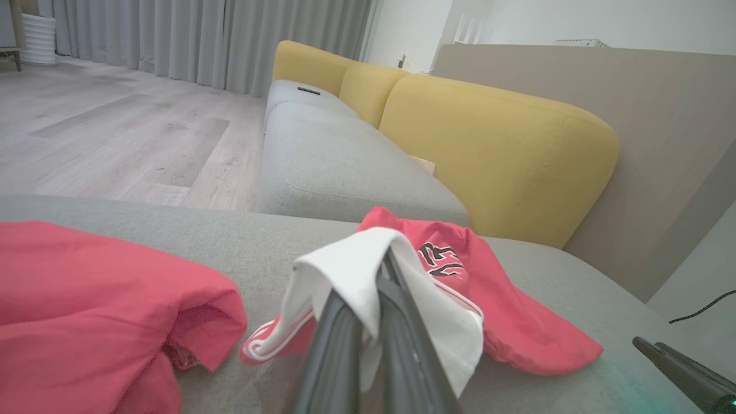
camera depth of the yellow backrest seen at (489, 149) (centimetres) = 83.2
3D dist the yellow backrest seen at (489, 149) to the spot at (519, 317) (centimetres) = 64.2
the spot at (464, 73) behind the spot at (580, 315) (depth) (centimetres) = 109.9
